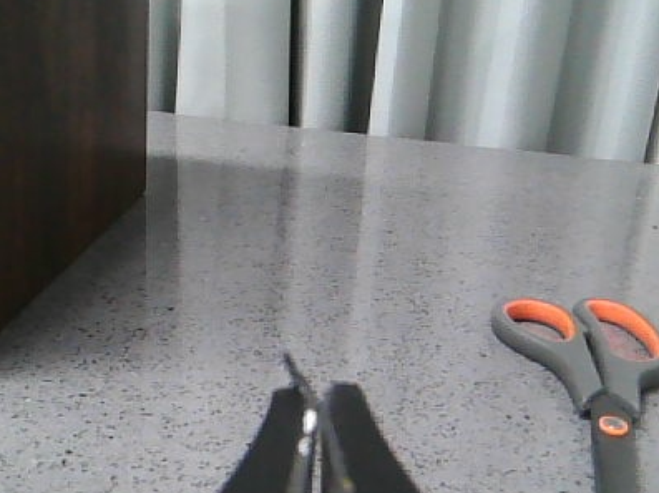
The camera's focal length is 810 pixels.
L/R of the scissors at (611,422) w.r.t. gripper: right
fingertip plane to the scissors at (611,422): 6.4 inches
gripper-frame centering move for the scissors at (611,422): right 4.4 inches, down 4.3 inches
